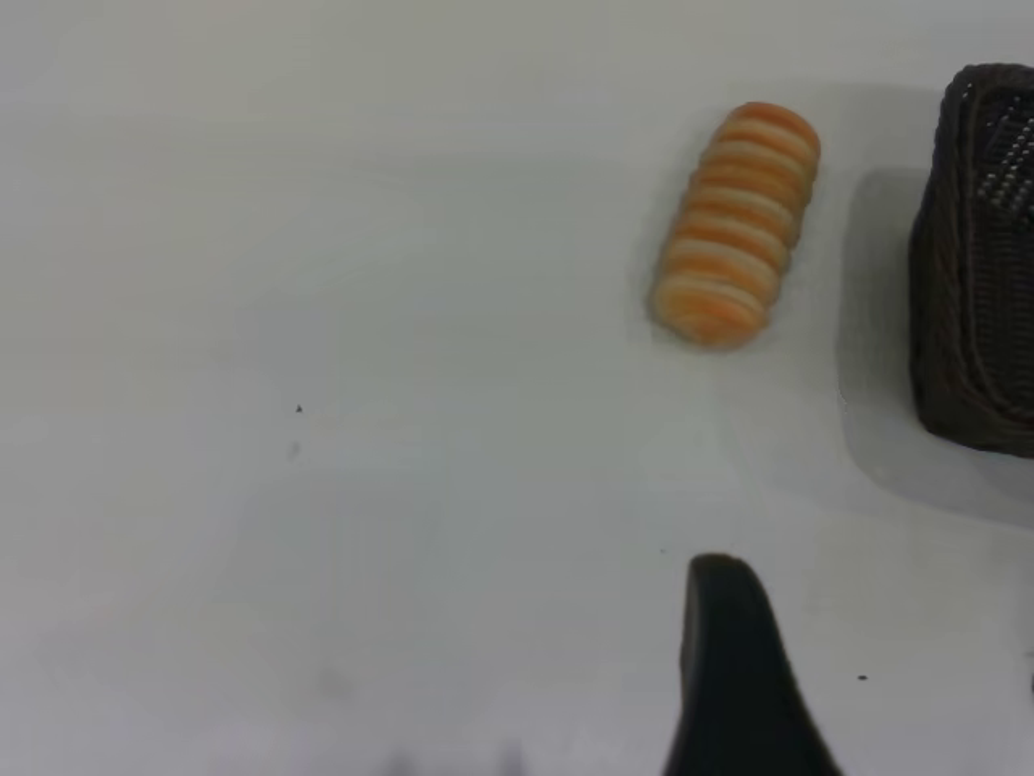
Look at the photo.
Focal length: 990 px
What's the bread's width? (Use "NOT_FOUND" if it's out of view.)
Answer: about 6.4 cm
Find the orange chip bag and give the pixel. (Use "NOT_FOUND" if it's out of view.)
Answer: NOT_FOUND
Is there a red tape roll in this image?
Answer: no
